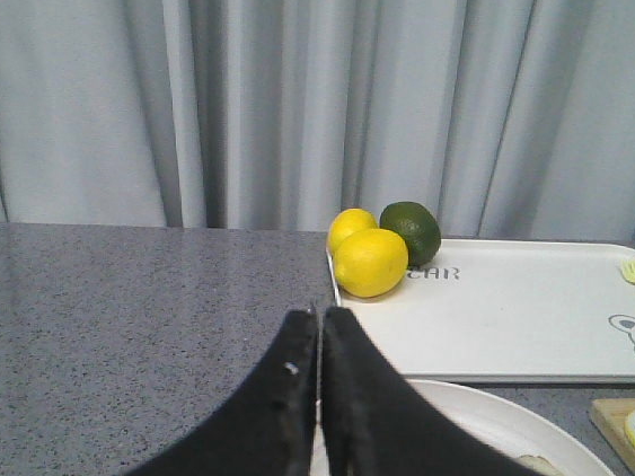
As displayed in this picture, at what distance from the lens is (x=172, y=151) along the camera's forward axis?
71.5 cm

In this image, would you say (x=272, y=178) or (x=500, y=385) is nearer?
(x=500, y=385)

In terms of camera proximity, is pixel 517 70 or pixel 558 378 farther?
pixel 517 70

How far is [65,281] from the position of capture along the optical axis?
1.864 feet

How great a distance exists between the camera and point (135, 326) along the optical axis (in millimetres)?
495

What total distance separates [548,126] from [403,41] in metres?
0.225

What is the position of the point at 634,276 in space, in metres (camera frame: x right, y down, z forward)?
(0.347, 0.042, 0.613)

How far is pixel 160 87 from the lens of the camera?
684 mm

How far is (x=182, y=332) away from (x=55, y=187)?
34.4cm

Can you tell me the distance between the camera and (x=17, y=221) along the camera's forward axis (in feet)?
2.385

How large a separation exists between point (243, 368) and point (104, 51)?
0.414 metres

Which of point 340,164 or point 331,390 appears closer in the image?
point 331,390

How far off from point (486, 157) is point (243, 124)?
31.1cm

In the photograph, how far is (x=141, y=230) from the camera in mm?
698

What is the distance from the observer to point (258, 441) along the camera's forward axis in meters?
0.069

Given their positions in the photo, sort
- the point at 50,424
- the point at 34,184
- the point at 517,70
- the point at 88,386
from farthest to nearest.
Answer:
the point at 34,184
the point at 517,70
the point at 88,386
the point at 50,424

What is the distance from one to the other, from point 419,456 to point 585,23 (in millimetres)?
731

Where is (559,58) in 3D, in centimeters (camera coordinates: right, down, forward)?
(29.5, -21.9, 67.0)

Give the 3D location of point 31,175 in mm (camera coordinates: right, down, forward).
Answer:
(-366, -80, 710)

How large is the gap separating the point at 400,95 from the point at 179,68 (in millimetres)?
267

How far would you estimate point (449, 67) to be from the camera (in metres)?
0.647

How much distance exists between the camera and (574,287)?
0.599m

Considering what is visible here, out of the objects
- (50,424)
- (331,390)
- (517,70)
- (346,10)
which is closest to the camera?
(331,390)
